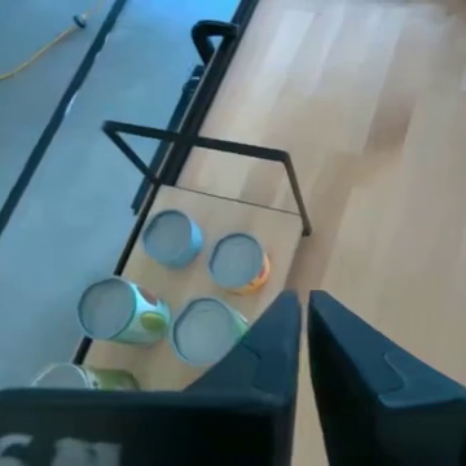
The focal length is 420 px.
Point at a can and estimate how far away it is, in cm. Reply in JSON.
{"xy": [123, 315], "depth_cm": 41.1}
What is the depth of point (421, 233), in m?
0.50
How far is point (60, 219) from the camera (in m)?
1.71
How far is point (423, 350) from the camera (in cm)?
45.3
